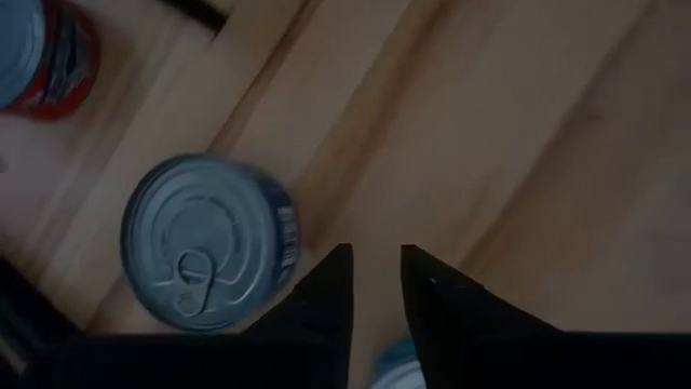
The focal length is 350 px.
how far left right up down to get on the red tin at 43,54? Left by 18.3 centimeters, up by 6.4 centimeters
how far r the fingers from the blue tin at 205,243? 9.8 centimeters
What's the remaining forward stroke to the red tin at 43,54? 11.5 centimeters
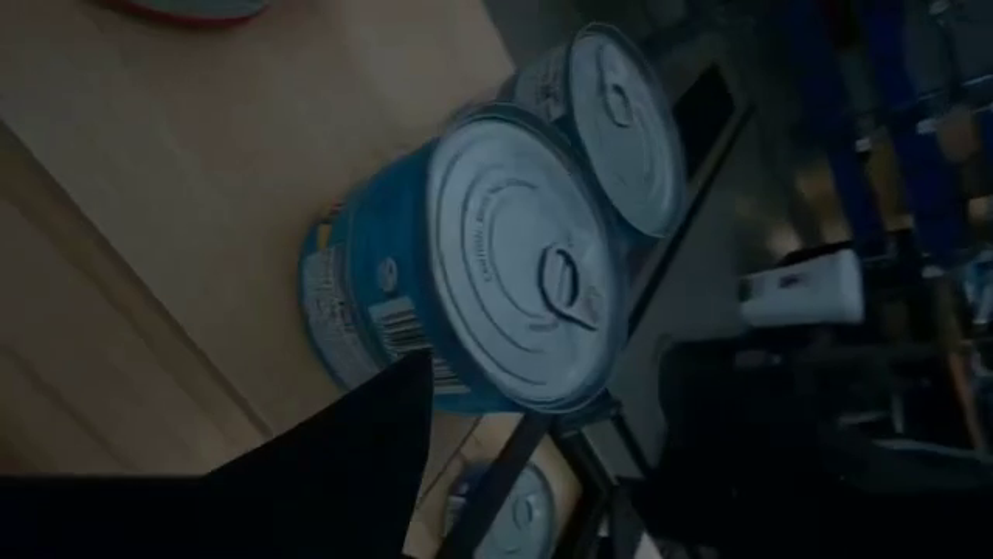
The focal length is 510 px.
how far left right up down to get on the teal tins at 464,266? Left by 1.9 centimeters, up by 1.7 centimeters
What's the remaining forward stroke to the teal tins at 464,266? 2.0 centimeters
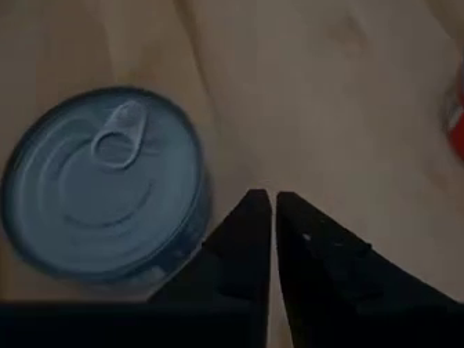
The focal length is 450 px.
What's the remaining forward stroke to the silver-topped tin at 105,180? 6.6 centimeters
